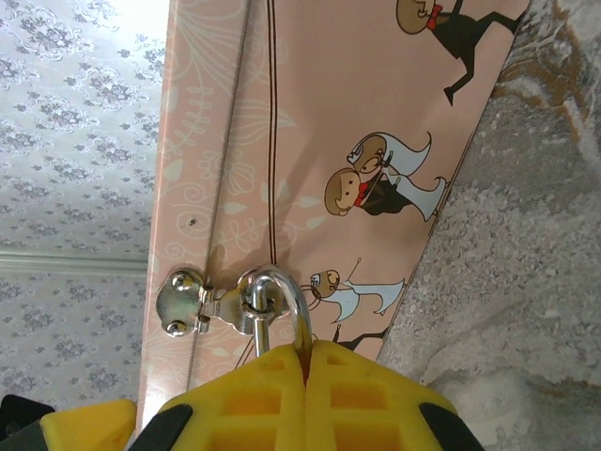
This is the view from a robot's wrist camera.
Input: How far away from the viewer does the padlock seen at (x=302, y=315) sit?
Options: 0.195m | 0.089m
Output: 0.089m
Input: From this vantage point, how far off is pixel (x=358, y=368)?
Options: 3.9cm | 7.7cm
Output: 7.7cm
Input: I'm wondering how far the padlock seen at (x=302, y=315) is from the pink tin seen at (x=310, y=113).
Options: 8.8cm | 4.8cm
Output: 4.8cm
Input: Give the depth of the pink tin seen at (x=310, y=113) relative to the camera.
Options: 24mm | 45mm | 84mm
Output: 84mm
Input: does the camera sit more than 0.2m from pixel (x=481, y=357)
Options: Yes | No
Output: No
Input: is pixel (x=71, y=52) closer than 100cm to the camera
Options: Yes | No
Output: Yes
